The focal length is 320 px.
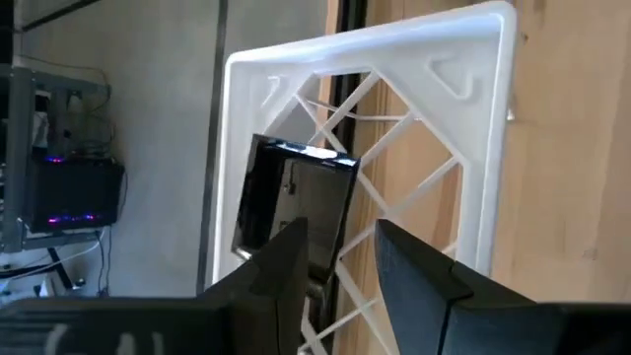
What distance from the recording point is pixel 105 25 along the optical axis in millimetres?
2524

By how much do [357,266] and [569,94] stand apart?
8.29 inches

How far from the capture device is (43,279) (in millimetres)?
2929

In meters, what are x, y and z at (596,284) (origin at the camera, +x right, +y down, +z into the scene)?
(0.179, 0.067, 0.202)

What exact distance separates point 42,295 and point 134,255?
59.24 inches

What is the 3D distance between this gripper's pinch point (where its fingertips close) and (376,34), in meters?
0.079

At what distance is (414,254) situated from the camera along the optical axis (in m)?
0.078

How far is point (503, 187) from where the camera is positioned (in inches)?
9.16

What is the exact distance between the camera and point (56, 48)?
3015mm

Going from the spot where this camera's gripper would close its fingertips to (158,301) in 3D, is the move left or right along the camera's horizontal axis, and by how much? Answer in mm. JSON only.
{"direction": "left", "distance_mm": 27}

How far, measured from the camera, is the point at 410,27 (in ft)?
0.385

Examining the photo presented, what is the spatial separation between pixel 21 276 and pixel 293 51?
12.189 feet

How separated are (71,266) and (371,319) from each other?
361.4 centimetres

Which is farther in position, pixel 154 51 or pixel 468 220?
pixel 154 51

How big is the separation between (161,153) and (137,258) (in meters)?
0.806

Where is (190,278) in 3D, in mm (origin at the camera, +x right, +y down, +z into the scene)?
(-758, 586, 1901)

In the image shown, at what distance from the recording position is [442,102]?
4.60 inches

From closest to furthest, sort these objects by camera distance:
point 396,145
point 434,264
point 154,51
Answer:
point 434,264 → point 396,145 → point 154,51

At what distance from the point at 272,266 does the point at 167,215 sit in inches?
86.88

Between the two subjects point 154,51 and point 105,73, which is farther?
point 105,73

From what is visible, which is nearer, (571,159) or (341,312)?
(571,159)

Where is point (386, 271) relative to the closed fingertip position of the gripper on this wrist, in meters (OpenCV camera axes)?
(0.010, 0.007, -0.018)

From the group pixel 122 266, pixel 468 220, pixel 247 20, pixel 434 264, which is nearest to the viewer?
pixel 434 264

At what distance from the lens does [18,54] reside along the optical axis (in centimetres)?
335.3

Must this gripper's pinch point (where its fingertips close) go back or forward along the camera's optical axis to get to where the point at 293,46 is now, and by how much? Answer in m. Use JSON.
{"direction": "forward", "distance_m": 0.038}

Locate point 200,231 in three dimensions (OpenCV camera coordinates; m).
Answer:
(-0.677, 0.294, 1.844)

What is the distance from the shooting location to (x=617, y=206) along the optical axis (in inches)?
7.76
